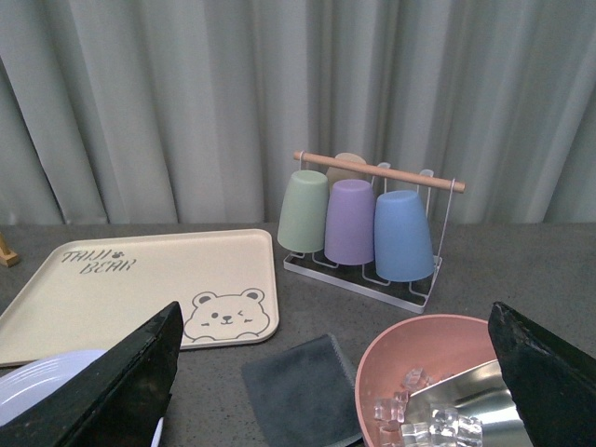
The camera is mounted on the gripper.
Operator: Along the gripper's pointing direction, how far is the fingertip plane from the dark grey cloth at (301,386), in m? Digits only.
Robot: 0.193
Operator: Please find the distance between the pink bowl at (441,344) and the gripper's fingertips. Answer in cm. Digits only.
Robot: 33.7
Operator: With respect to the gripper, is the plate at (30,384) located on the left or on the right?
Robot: left
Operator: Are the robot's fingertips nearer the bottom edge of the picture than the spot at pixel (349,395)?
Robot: no
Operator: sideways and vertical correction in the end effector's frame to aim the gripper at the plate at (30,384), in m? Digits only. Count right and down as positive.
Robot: -0.299, 0.276
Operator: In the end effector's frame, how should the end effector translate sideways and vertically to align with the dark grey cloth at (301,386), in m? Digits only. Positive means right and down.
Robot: -0.006, 0.291
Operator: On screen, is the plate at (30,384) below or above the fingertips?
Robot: below
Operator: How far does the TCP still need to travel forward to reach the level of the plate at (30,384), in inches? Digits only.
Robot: 7.2
